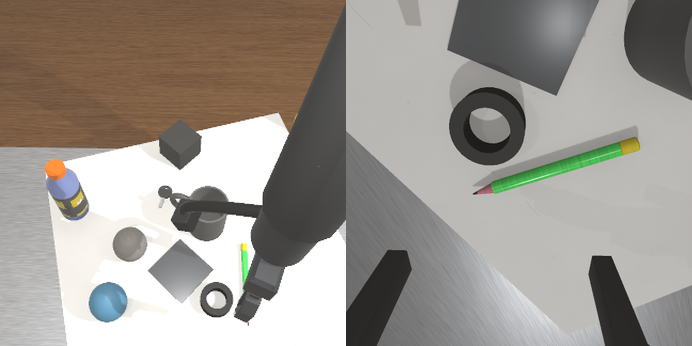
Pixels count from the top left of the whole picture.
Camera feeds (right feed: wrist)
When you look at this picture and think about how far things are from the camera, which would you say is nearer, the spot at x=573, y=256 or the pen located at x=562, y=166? the pen located at x=562, y=166
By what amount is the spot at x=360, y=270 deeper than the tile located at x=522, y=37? 11.3 cm
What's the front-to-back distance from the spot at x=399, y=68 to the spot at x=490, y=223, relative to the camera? 5.7 cm
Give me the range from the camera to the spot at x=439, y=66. 18.5 cm
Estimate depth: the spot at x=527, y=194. 22.8 cm
